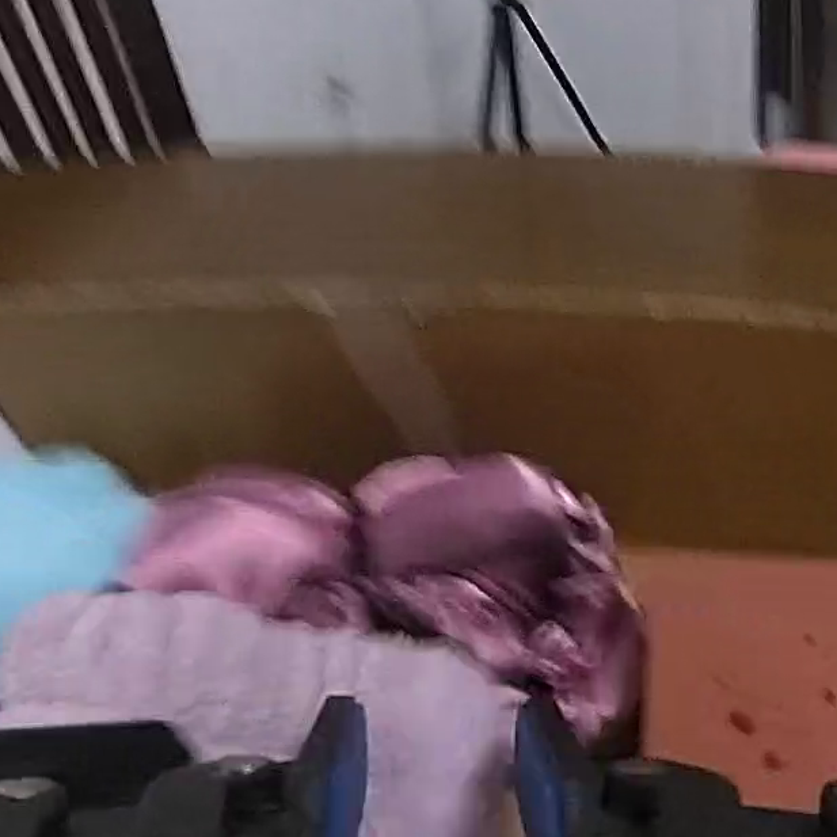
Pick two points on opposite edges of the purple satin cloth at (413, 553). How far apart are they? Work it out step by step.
Physical size ≈ 10.1 cm
Edges: (200, 481), (642, 631)
Apparent size = √((642 − 200)² + (631 − 481)²) = 467 px
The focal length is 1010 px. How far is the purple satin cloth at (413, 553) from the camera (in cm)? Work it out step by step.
Distance = focal length × physical size ÷ apparent size = 1010 × 10.1 ÷ 467 = 21.8 cm
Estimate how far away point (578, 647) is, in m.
0.194
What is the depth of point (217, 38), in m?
1.136
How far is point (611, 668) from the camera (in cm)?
19.3
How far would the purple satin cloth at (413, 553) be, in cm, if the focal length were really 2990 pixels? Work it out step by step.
Distance = focal length × physical size ÷ apparent size = 2990 × 10.1 ÷ 467 = 64.7 cm
